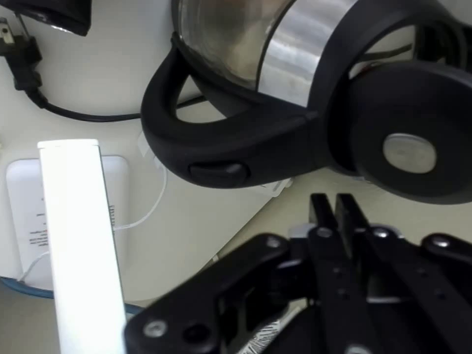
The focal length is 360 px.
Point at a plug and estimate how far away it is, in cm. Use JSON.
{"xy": [17, 47], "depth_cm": 27.5}
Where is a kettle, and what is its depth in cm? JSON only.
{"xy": [339, 79], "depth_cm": 18.5}
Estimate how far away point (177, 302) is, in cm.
9.3
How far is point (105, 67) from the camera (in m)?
0.33
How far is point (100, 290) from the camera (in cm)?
20.9
